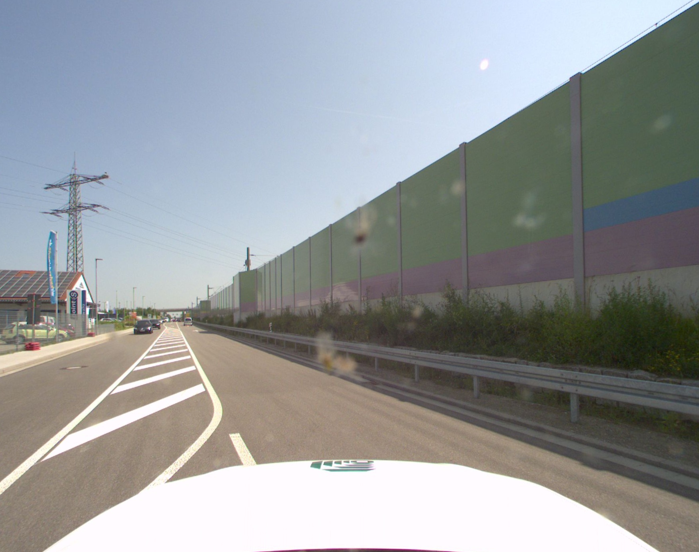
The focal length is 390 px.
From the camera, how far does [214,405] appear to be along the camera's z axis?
6611 mm

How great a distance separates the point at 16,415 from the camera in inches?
247

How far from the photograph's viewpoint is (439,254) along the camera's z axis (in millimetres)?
13672

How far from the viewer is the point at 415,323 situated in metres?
12.9

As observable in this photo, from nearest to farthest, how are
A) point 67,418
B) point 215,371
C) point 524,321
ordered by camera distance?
1. point 67,418
2. point 524,321
3. point 215,371

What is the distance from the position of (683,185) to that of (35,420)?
11.8 meters

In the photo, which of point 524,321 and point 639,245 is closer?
point 639,245

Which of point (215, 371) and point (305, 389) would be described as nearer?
point (305, 389)

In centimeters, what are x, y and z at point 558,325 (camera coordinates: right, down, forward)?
(428, 104, 806)

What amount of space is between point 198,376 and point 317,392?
401cm

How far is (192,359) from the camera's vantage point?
47.6ft

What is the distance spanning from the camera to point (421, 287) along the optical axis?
14477 millimetres

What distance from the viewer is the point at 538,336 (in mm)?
8812

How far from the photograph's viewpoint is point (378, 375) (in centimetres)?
1010

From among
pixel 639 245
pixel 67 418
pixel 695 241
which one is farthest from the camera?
pixel 639 245

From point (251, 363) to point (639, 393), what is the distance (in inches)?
430

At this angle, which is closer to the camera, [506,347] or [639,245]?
[639,245]

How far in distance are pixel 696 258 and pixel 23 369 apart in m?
19.4

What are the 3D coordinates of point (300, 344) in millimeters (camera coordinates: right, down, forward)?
(-2580, 3573, 19955)

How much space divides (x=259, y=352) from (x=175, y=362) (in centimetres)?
468

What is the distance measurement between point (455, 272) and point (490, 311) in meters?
2.78

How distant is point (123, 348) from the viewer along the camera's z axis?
21916 millimetres

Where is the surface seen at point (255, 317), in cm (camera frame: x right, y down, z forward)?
(-999, 444, 4041)
